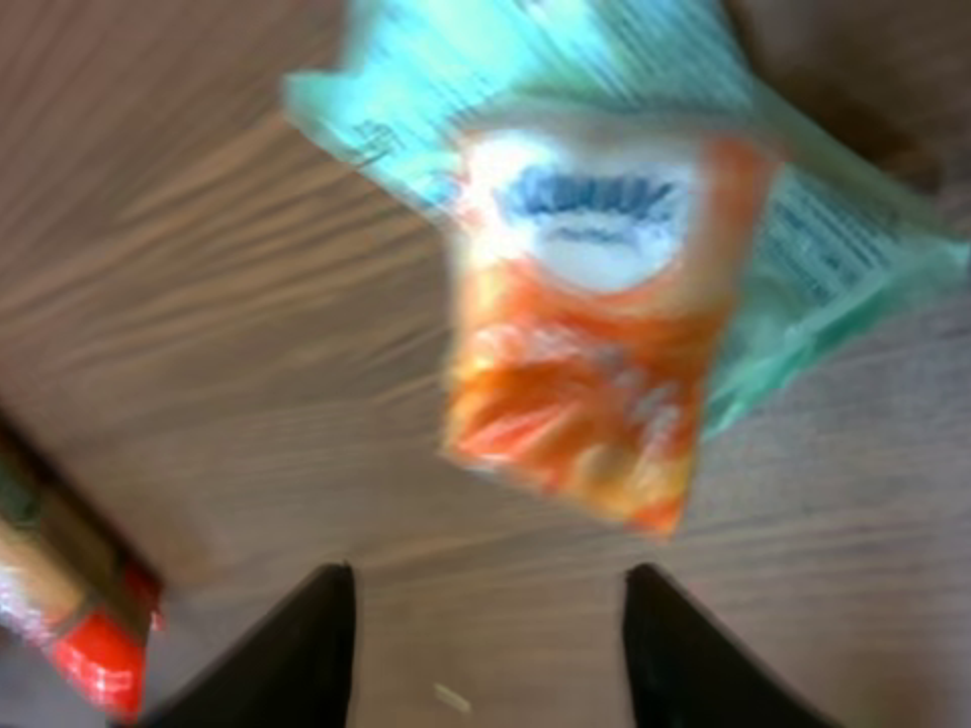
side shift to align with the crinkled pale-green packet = 65mm to the right
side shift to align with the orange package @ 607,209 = 19mm to the right
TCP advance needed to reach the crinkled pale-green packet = 41mm
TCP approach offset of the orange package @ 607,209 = 34mm
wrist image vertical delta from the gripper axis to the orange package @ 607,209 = 50mm up
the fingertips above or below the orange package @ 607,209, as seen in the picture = below
